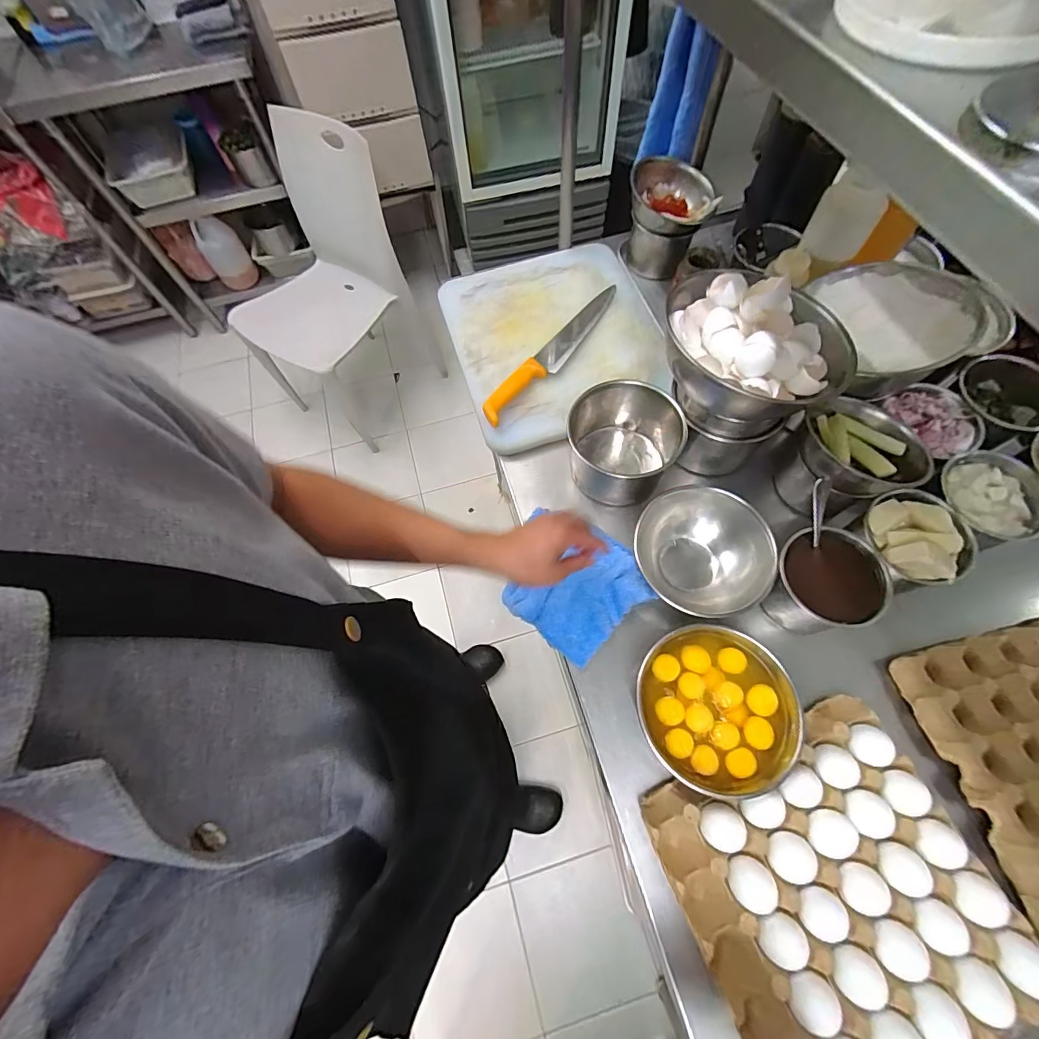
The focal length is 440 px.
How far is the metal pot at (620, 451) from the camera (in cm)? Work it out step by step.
Edge pixels: (627, 379), (627, 506)
Actual span across the line of sight ≈ 18.4 cm
Span in the image = 506 - 379 = 127 px
Depth = focal length * actual span / span in the image = 440 * 18.4 / 127 = 63.7 cm
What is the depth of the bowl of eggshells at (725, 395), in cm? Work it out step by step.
Edge pixels: (666, 354), (856, 354)
Actual span across the line of sight ≈ 23.5 cm
Span in the image = 856 - 666 = 190 px
Depth = focal length * actual span / span in the image = 440 * 23.5 / 190 = 54.4 cm
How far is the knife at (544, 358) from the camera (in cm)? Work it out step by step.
Edge pixels: (484, 416), (614, 297)
Actual span across the line of sight ≈ 29.0 cm
Span in the image = sqrt((614 - 484)^2 + (416 - 297)^2) = 176 px
Depth = focal length * actual span / span in the image = 440 * 29.0 / 176 = 72.5 cm
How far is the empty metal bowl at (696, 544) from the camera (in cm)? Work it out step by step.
Edge pixels: (633, 552), (778, 552)
Actual span across the line of sight ≈ 19.0 cm
Span in the image = 778 - 633 = 145 px
Depth = focal length * actual span / span in the image = 440 * 19.0 / 145 = 57.7 cm
